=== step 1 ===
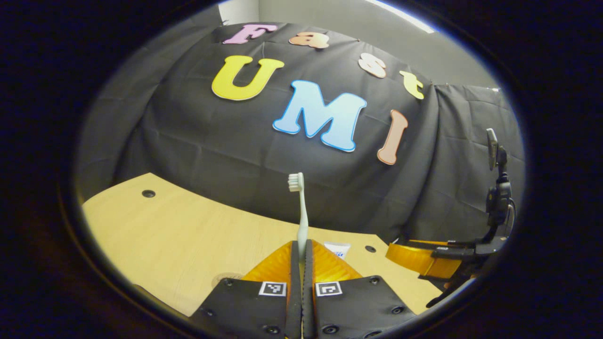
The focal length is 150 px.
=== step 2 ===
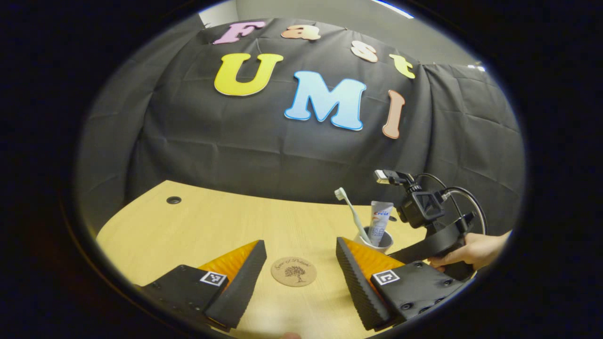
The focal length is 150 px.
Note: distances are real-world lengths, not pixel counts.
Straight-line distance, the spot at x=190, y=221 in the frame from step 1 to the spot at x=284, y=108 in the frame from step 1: 26.2 inches.
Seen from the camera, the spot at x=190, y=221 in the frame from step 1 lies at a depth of 14.0 inches.
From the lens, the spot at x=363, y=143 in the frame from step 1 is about 28.0 inches away.
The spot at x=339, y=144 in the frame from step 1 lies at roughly 27.7 inches from the camera.
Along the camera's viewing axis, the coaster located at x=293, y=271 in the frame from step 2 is 10.2 inches out.
